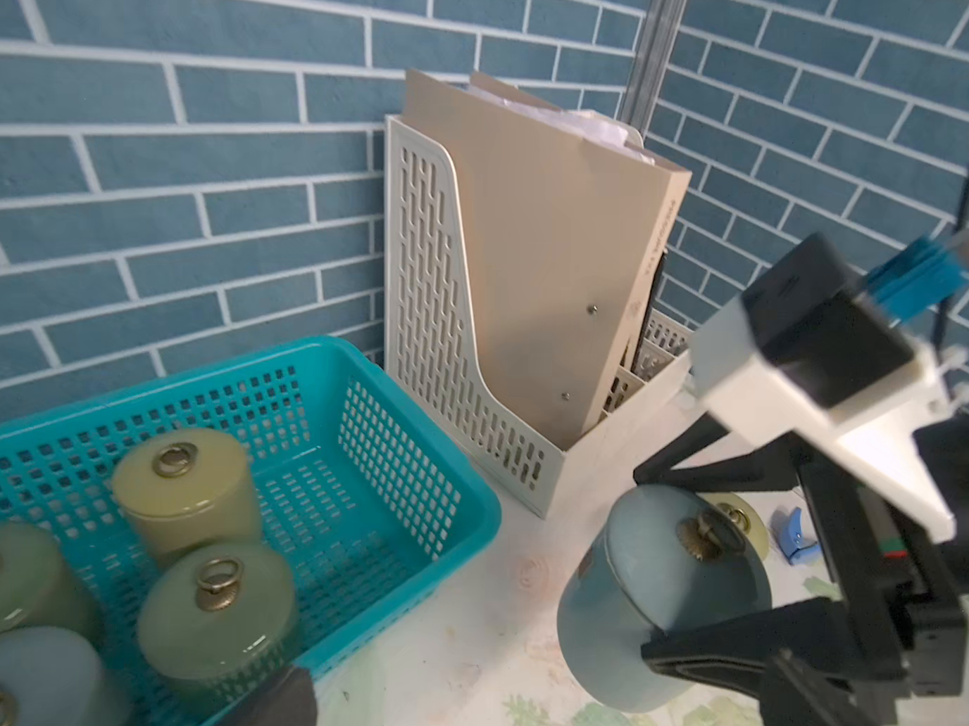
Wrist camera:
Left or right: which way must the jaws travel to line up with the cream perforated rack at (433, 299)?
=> left
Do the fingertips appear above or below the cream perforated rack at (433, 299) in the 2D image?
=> below
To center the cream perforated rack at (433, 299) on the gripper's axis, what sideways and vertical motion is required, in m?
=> left by 0.102 m, then down by 0.039 m
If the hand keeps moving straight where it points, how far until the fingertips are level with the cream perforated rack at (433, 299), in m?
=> 0.395 m
